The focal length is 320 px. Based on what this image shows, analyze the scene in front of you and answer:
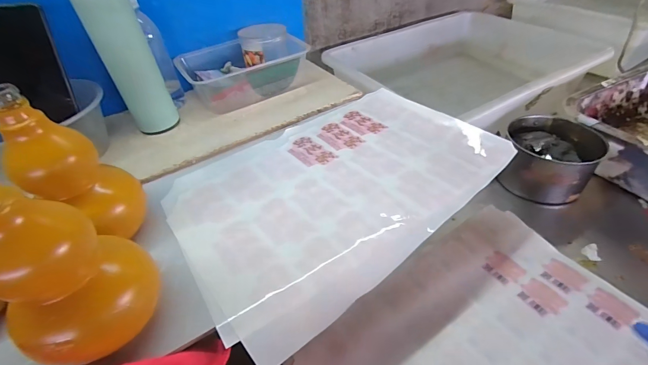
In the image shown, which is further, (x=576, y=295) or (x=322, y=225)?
(x=576, y=295)

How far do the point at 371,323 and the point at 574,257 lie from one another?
11.88 inches

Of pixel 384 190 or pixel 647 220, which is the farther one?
pixel 647 220

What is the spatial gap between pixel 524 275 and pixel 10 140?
56.5 cm

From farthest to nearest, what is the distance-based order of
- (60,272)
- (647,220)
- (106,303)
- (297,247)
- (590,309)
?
1. (647,220)
2. (590,309)
3. (297,247)
4. (106,303)
5. (60,272)

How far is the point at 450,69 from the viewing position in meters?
0.798

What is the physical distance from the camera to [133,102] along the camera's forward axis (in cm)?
46.0

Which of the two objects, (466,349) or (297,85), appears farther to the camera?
(297,85)

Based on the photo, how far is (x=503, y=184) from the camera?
553mm

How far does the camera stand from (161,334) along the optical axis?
0.290m

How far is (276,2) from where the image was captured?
0.609 m

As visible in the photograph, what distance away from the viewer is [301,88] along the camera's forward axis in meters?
0.574

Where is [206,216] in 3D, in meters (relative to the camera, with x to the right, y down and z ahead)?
(-0.138, 0.040, 0.378)

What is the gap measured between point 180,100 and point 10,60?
214 mm

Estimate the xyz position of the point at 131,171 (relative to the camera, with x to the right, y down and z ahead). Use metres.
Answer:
(-0.250, -0.015, 0.419)

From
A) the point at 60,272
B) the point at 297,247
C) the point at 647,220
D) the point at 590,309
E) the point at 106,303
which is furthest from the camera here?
the point at 647,220

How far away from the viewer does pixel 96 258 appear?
24.4 centimetres

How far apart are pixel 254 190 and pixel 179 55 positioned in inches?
11.98

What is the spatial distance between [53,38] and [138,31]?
0.093 meters

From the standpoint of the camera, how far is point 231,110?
52.8cm

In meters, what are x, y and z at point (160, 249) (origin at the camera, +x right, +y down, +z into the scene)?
(-0.171, 0.070, 0.337)

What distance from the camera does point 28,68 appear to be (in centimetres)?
39.0

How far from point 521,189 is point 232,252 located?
471mm
